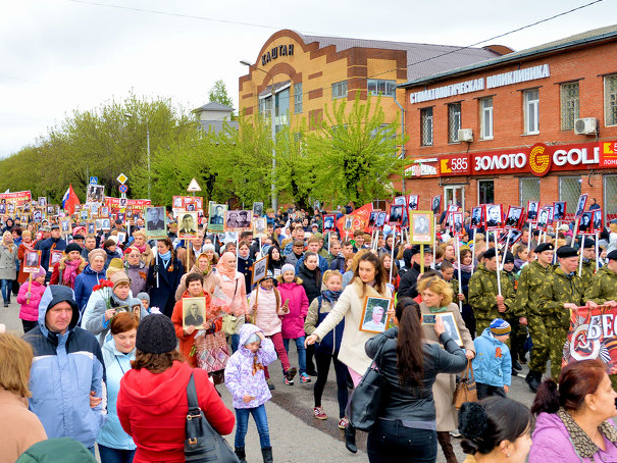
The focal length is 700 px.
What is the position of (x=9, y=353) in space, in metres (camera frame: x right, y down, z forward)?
(-1.48, 0.60, 3.34)

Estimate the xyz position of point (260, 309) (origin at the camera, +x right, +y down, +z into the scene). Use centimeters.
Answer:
(-61, 98, 882)

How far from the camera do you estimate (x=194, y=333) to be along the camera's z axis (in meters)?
7.27

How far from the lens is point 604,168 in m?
27.7

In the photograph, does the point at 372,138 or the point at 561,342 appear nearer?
the point at 561,342

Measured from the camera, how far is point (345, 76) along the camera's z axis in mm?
45133

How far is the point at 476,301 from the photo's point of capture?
951 cm

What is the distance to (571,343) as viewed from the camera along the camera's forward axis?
8.38 meters

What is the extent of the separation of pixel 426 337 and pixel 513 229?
13509mm

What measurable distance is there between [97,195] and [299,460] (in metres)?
21.0

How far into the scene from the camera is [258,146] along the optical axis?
3428 cm

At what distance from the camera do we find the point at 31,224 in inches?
780

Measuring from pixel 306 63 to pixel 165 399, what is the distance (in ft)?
155

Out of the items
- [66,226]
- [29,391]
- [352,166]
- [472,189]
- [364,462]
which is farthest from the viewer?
[472,189]

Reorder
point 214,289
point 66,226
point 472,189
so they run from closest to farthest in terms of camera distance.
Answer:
point 214,289, point 66,226, point 472,189

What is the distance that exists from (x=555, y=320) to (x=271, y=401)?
3.72m

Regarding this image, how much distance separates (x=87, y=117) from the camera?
161 ft

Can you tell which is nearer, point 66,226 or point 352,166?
point 66,226

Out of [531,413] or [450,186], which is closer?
[531,413]

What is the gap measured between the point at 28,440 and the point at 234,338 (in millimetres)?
6805

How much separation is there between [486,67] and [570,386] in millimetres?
31338

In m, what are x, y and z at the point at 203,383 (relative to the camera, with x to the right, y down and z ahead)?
(-0.57, 0.83, 3.78)

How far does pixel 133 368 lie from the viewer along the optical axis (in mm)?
3895
